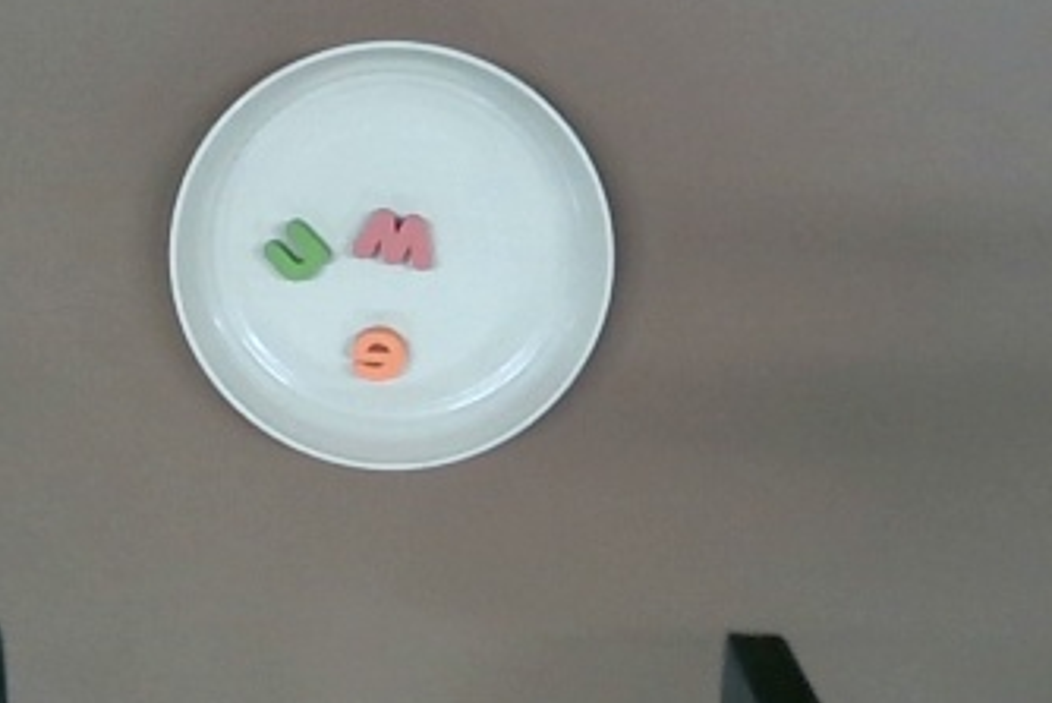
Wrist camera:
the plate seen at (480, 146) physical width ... 20 cm.
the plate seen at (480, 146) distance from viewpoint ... 56 cm.
